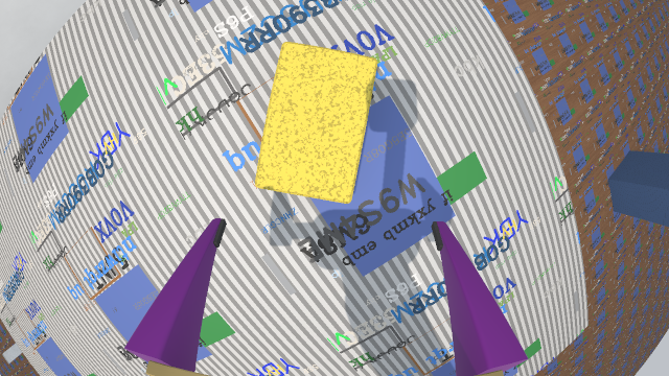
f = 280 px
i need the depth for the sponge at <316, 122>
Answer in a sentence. That's 20.2 cm.
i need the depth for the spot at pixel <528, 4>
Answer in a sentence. That's 93.2 cm.
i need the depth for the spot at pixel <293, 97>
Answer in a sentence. That's 19.8 cm.
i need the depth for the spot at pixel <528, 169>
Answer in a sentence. That's 24.8 cm.
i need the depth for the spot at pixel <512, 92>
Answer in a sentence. That's 23.6 cm.
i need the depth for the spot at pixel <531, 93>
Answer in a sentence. That's 23.7 cm.
